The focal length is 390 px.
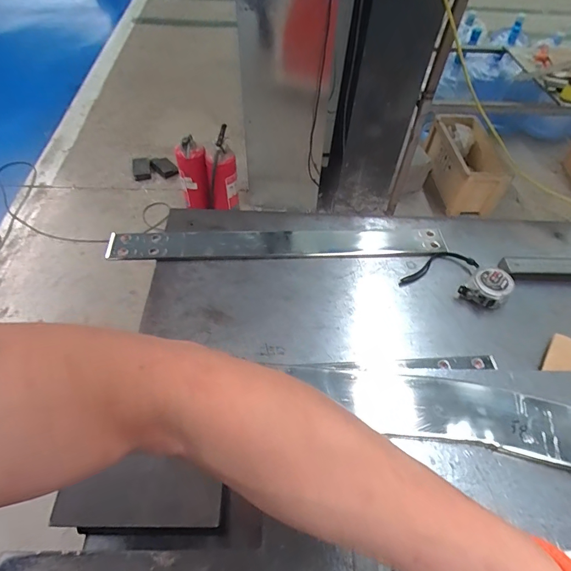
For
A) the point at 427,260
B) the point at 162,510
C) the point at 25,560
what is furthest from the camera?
the point at 427,260

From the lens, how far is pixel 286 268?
644 millimetres

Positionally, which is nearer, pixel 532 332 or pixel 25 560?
pixel 25 560

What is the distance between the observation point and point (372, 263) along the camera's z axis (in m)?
0.655

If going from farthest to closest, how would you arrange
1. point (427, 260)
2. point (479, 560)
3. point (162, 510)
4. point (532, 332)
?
point (427, 260) > point (532, 332) > point (162, 510) > point (479, 560)

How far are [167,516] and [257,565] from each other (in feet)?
0.374

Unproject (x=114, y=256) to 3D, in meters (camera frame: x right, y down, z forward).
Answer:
(-0.280, -0.047, 0.635)

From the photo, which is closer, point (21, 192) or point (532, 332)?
point (532, 332)

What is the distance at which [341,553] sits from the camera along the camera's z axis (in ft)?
0.962

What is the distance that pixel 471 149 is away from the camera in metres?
2.156

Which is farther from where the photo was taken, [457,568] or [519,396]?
[519,396]

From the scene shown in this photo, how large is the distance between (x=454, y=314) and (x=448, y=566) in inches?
18.99

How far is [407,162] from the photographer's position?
180.3cm

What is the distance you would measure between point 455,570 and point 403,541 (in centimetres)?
2.5

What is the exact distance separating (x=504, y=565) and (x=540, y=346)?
1.604ft

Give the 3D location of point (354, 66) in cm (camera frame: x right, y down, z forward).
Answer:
(25.5, -80.3, 142.4)

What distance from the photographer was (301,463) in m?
0.190

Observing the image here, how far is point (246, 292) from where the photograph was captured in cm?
61.8

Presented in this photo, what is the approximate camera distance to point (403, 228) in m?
0.708

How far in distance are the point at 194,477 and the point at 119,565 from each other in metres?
0.091

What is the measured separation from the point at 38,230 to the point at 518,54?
253.3 centimetres

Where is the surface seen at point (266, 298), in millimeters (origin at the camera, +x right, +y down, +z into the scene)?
(-31, 21, 612)

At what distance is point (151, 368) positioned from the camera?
0.660 feet
